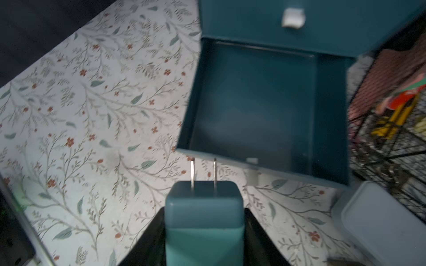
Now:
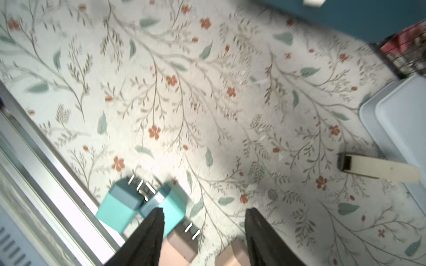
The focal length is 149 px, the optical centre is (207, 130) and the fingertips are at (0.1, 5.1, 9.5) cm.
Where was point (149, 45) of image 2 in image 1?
[149, 182]
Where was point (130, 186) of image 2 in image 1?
out of view
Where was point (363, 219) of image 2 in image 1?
out of view
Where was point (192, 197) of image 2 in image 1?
out of view
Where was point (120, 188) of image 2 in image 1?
out of view
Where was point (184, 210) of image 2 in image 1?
out of view
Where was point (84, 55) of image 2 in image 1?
[100, 200]
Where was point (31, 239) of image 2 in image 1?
out of view
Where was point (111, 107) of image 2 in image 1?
[120, 242]
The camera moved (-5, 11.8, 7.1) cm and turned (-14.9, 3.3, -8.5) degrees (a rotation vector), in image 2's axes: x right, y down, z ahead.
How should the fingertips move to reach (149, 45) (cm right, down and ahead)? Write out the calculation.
Match in image 1: (149, 182)
Lens distortion: small, but non-square pixels can throw off triangulation
Depth ≈ 22.3 cm
Right of the camera ≈ -8.6 cm
Down from the camera ≈ -11.9 cm
From the fingertips = (right, down, depth) − fingertips = (-8.6, -11.9, 22.3) − (0.1, 5.1, 9.5) = (-8.7, -17.0, 12.8) cm
Is that point where the fingertips would close? no
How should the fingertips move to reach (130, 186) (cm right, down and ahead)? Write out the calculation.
Match in image 1: out of view, so can't triangulate
Depth ≈ 19.8 cm
Right of the camera ≈ -10.2 cm
Down from the camera ≈ 6.8 cm
From the fingertips = (right, down, depth) − fingertips = (-10.2, 6.8, 19.8) − (0.1, 5.1, 9.5) = (-10.3, 1.7, 10.3) cm
Is that point where the fingertips would close? no
